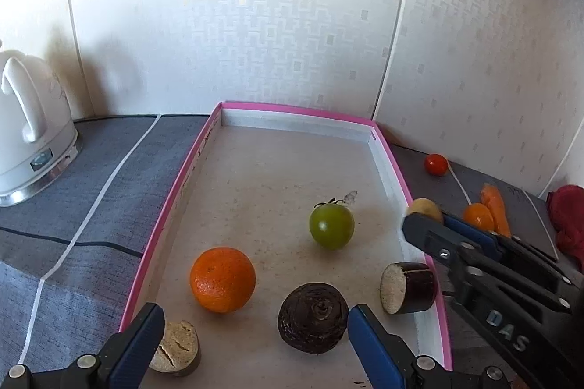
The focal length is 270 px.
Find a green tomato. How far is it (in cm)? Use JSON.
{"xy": [331, 224], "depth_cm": 17.9}
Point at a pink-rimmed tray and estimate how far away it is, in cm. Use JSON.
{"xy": [251, 180], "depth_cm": 24.1}
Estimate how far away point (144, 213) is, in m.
0.21
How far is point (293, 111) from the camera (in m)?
0.28
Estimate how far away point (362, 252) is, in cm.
19.6
